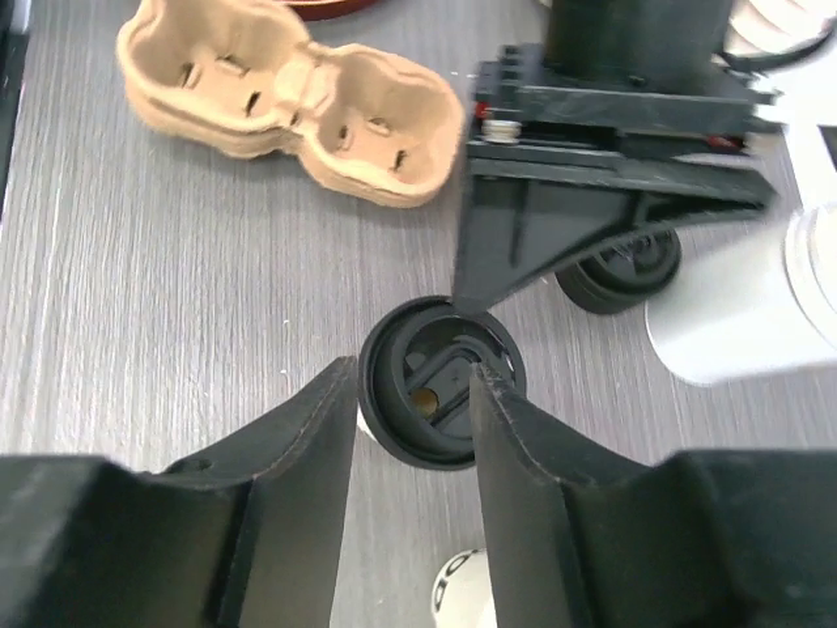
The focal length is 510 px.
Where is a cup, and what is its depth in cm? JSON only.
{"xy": [748, 310], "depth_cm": 34.9}
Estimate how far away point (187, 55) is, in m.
0.340
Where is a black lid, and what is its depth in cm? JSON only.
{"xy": [420, 353], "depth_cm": 24.9}
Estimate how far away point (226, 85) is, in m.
0.352
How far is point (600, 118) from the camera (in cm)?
15.5
